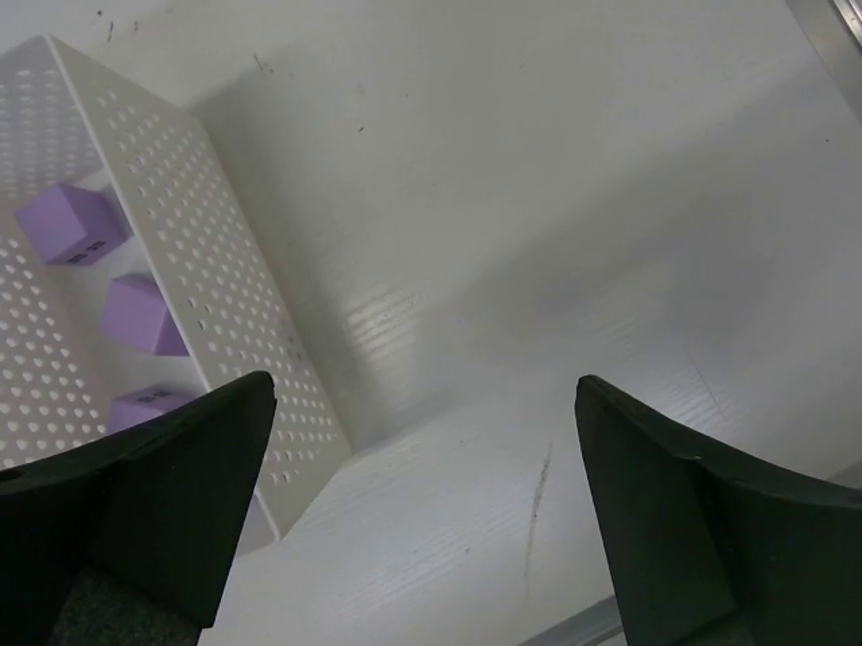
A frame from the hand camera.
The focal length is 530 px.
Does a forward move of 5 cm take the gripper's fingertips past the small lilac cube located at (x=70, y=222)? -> No.
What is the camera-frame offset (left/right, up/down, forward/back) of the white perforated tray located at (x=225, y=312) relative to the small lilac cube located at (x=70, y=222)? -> 9.2 cm to the right; 4.5 cm down; 3.6 cm back.
